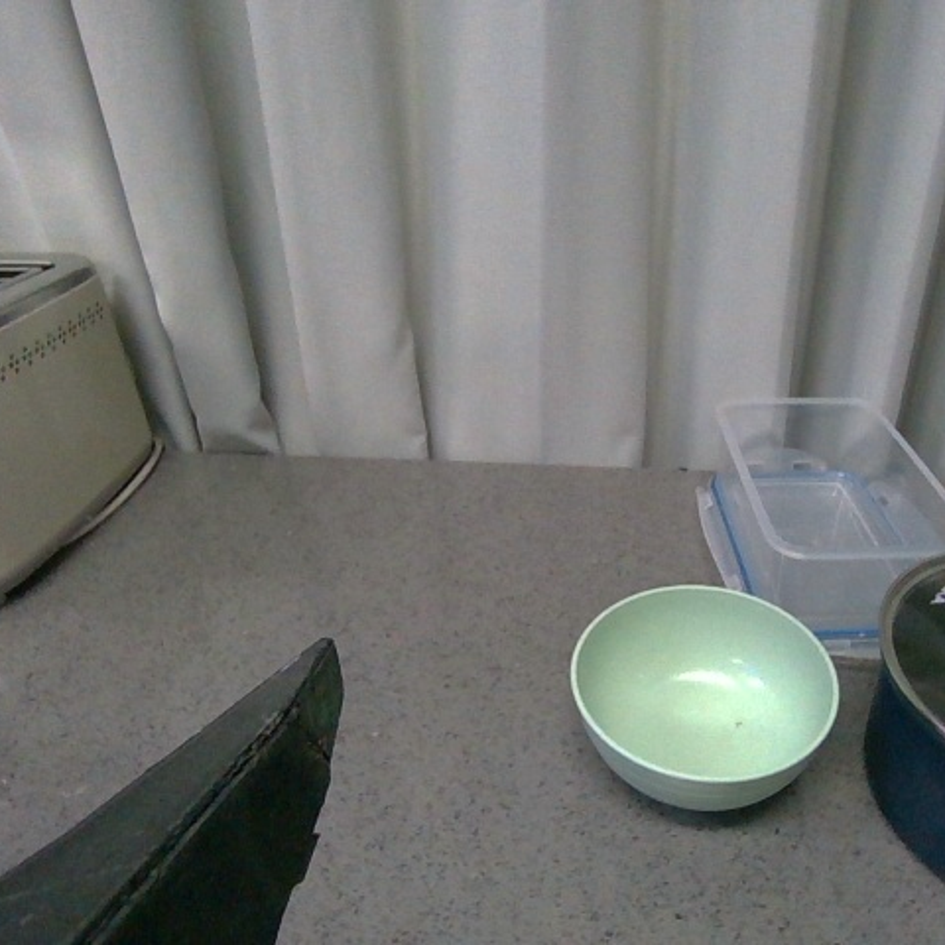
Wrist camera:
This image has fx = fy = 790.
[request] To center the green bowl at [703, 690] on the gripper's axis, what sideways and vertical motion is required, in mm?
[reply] right 58 mm / down 253 mm
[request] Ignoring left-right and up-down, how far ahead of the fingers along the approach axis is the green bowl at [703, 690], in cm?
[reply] around 24.9 cm
